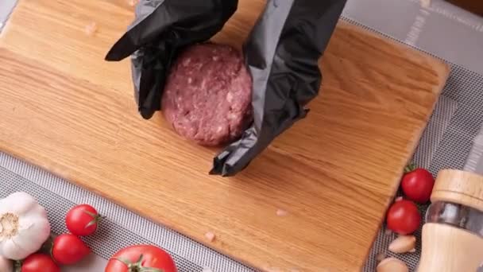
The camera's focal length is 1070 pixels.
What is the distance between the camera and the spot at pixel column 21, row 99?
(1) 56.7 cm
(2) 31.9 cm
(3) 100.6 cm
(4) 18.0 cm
3
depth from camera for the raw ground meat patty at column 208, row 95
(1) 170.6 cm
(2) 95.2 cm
2
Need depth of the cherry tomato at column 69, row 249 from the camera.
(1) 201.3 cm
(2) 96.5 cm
2
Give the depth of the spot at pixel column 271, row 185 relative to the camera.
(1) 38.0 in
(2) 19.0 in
1
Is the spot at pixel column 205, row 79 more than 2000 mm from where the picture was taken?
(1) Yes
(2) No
2
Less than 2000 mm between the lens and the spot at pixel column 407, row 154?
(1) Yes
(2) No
1
